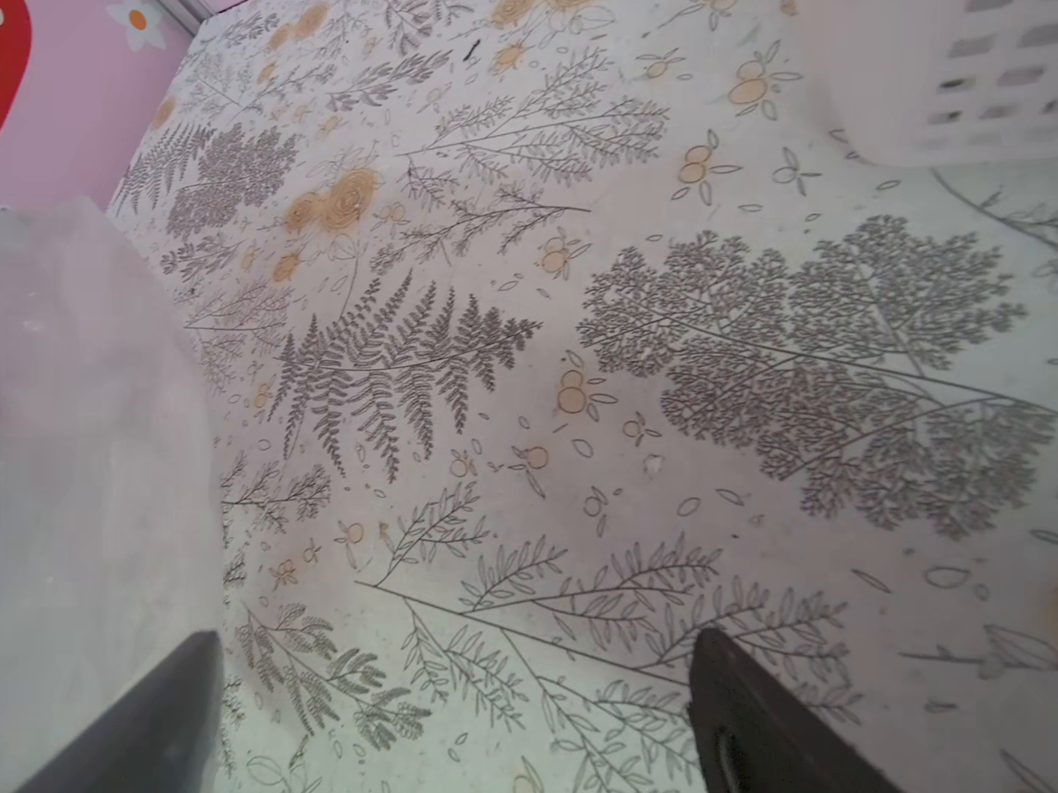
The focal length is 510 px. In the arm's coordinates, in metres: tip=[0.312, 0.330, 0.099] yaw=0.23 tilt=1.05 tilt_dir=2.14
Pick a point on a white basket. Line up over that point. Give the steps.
White basket: pixel (1019, 45)
Spot straight below the gripper: (591, 658)
Offset right in the image ≈ 0.125 m
Offset up in the image ≈ 0.103 m
Image right, in the arm's axes = (cos(yaw), sin(yaw)) = (cos(0.23), sin(0.23)) = (0.974, 0.228)
Image up, in the arm's axes = (-sin(yaw), cos(yaw)) = (-0.228, 0.974)
Move = offset right × image right + offset up × image up = 0.125 × (0.974, 0.228) + 0.103 × (-0.228, 0.974) = (0.098, 0.129) m
Goal = tip + move = (0.312, 0.330) + (0.098, 0.129) = (0.410, 0.459) m
Distance to move = √(0.098² + 0.129²) = 0.162 m
Lined up to begin with (within 0.02 m)? 0.162 ≥ 0.02, so no
